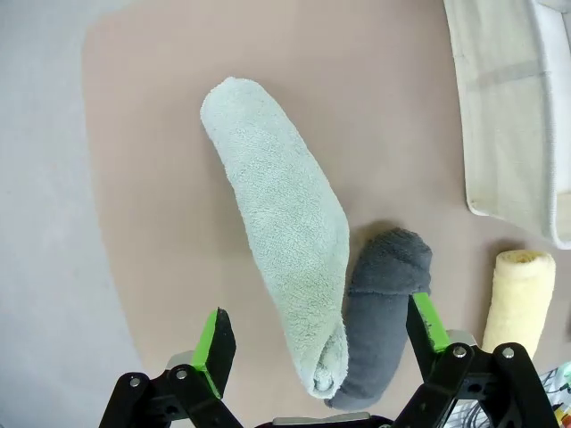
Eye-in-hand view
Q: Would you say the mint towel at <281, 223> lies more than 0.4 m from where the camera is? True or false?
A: False.
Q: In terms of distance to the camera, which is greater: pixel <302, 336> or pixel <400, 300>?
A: pixel <400, 300>
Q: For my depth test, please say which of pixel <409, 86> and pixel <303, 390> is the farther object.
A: Pixel <303, 390> is the more distant one.
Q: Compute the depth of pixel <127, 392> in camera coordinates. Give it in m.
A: It's roughly 0.086 m from the lens.
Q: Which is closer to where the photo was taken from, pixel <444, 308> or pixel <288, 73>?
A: Pixel <288, 73> is nearer.
